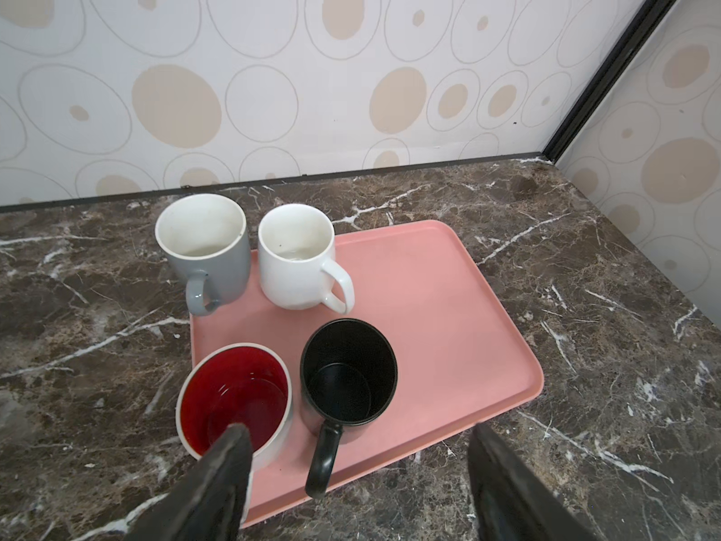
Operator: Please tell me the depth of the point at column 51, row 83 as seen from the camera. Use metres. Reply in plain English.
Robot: It's 0.342 meters away.
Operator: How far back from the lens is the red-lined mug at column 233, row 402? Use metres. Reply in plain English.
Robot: Close to 0.296 meters.
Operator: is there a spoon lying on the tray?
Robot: no, there's no spoon on the tray.
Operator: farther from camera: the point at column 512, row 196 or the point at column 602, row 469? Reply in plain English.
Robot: The point at column 512, row 196 lies farther out.
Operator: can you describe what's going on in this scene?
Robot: a few mugs are grouped on the left part of a pink tray, which sits on a dark marble-patterned surface with pale veins. behind it are light walls with a circle and oval pattern. two dark gripper fingers poke in from the bottom edge.
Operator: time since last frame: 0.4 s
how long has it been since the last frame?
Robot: it's been 0.4 s since the last frame.
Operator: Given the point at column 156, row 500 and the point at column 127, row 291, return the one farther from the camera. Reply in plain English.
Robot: The point at column 127, row 291 is deeper.
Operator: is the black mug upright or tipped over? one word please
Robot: upright
